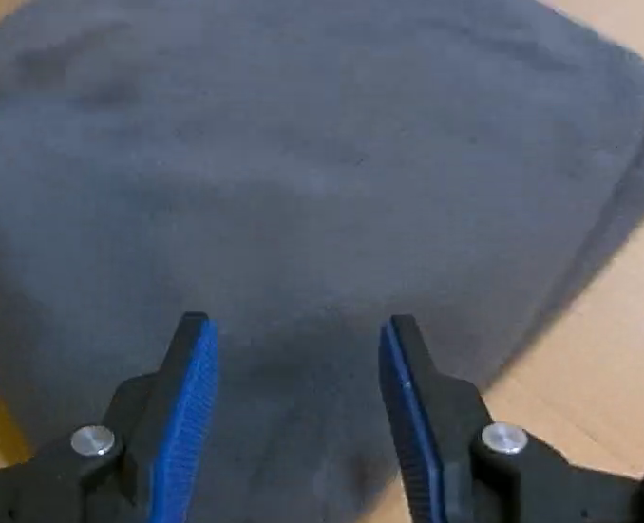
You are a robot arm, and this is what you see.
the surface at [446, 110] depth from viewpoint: 0.203 metres
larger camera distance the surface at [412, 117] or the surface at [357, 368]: the surface at [412, 117]
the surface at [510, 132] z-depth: 0.198 metres
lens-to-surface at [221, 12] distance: 0.230 metres
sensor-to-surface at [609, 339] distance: 0.175 metres
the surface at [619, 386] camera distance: 0.168 metres
